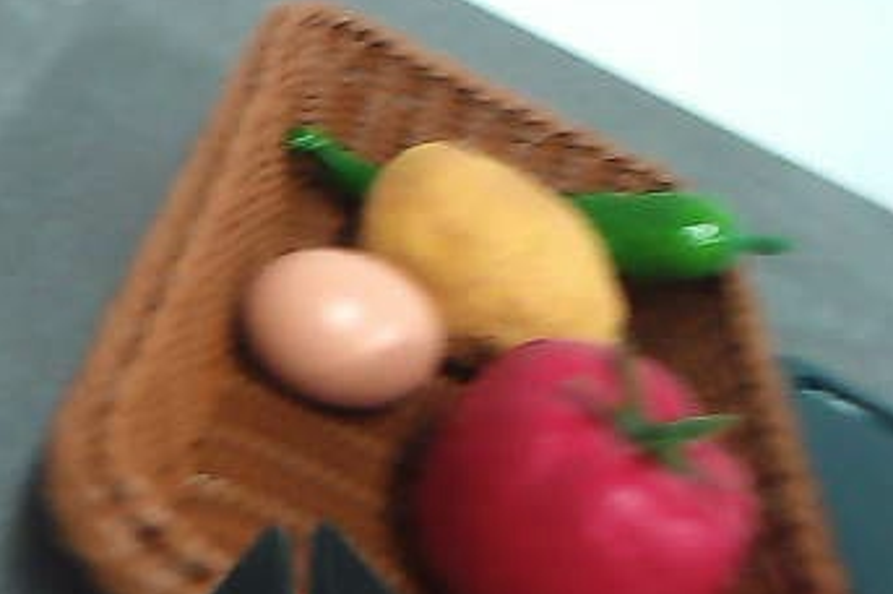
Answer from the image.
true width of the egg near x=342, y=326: 43 millimeters.
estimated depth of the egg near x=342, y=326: 325 millimeters.
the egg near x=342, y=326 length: 60 millimeters.
